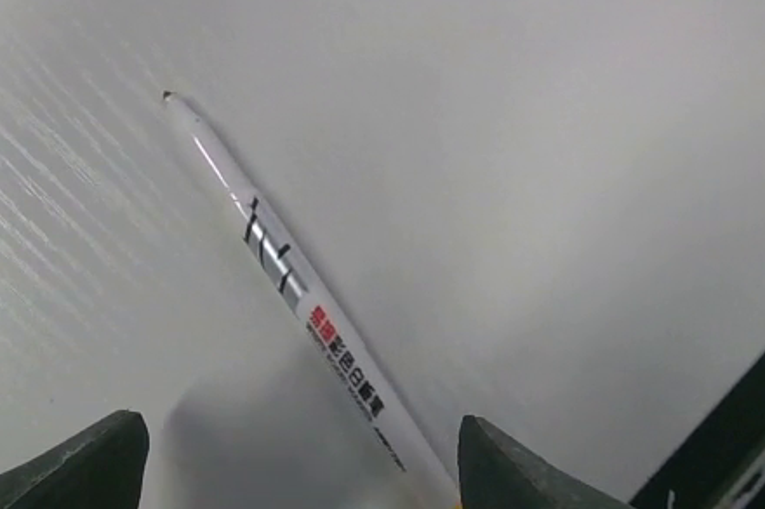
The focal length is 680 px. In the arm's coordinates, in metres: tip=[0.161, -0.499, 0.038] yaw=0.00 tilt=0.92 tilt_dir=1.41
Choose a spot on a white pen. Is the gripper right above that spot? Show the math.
White pen: at (263, 231)
Where the gripper would land: (315, 427)
Error right in the picture: about -0.014 m
Error up in the picture: about 0.049 m
Picture right, in the arm's axes = (cos(yaw), sin(yaw)) = (cos(0.00), sin(0.00)) = (1.000, 0.000)
Picture up, in the arm's axes = (-sin(yaw), cos(yaw)) = (0.000, 1.000)
Move = error right * picture right + error up * picture up = -0.014 * (1.000, 0.000) + 0.049 * (0.000, 1.000) = (-0.014, 0.049) m
Goal = tip + move = (0.161, -0.499) + (-0.014, 0.049) = (0.147, -0.450) m
Distance to move = sqrt((-0.014)^2 + 0.049^2) = 0.051 m
Lined up (within 0.02 m)? 0.051 >= 0.02, so no
